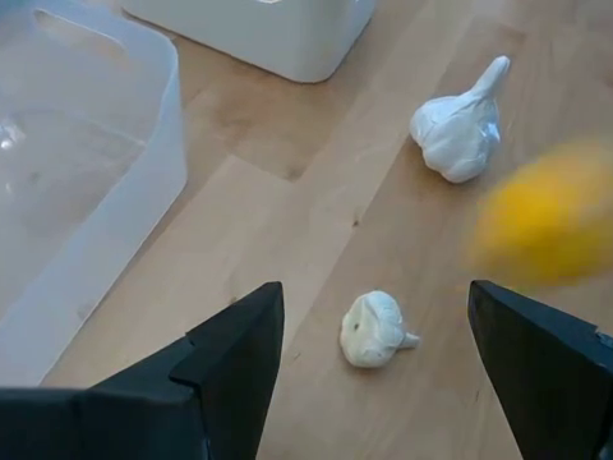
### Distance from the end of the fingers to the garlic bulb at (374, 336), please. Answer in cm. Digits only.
8.7

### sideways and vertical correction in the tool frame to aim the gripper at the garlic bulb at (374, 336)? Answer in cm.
0.7 to the right, 5.5 down

